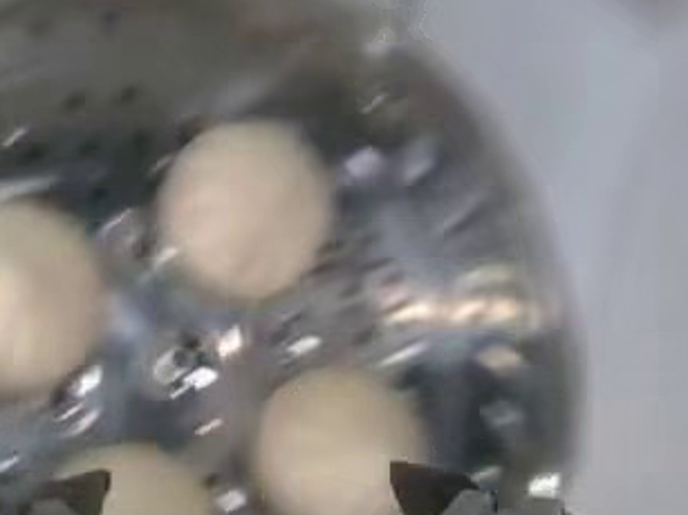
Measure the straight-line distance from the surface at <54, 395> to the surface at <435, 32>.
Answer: 47.3 centimeters
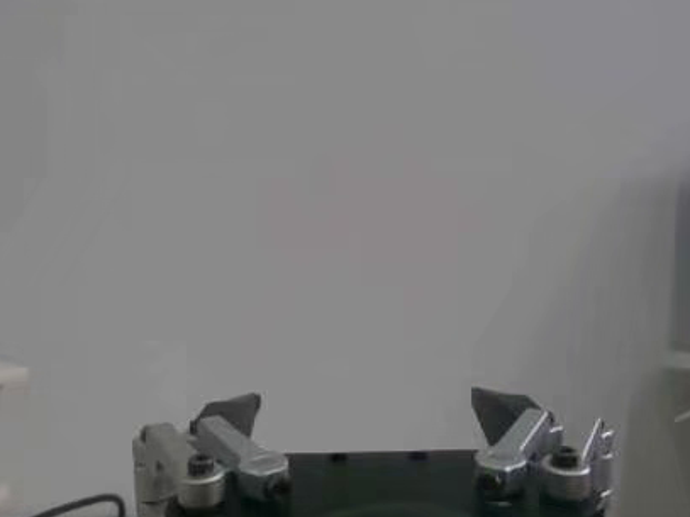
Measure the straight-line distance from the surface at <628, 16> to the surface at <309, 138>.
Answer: 45.8 centimeters
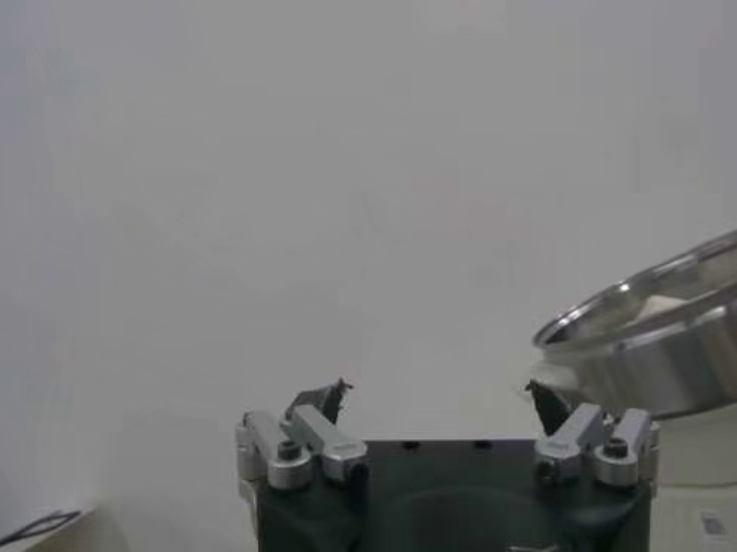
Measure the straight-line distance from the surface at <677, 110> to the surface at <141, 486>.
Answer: 100.1 centimeters
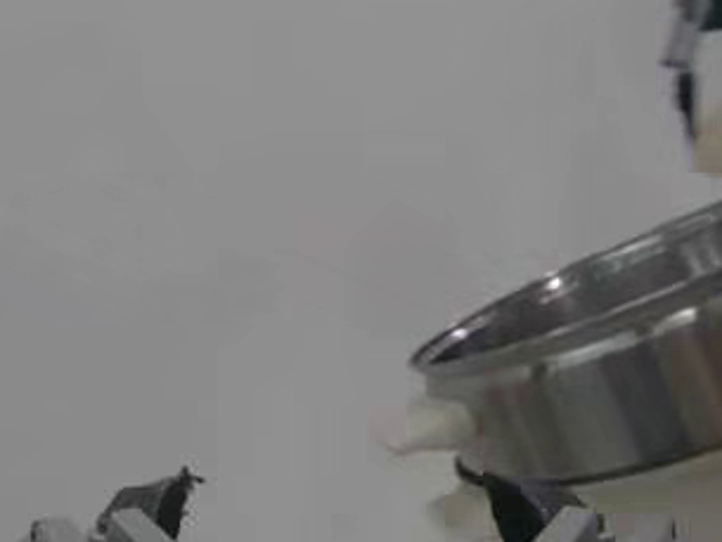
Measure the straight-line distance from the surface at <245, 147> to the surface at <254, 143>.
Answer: 1.0 centimeters
